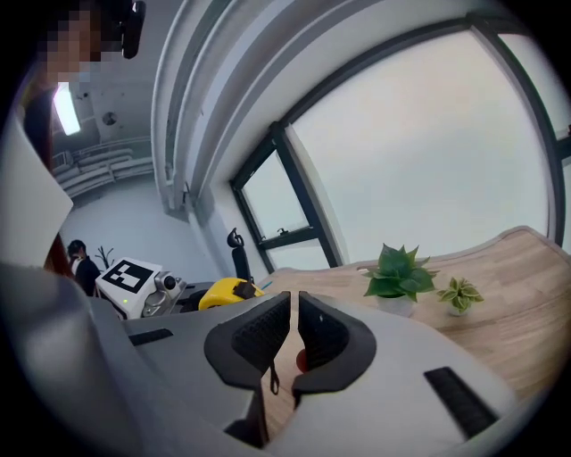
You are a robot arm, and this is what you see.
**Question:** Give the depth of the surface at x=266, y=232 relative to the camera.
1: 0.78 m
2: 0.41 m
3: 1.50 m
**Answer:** 3

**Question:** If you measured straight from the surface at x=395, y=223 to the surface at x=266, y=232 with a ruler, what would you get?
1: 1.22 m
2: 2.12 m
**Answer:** 1

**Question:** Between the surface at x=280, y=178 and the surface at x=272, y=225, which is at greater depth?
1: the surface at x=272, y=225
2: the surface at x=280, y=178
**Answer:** 1

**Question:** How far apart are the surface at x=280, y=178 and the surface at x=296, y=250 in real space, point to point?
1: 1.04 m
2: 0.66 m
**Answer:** 2

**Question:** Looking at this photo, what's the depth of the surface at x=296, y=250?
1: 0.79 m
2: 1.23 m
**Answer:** 2

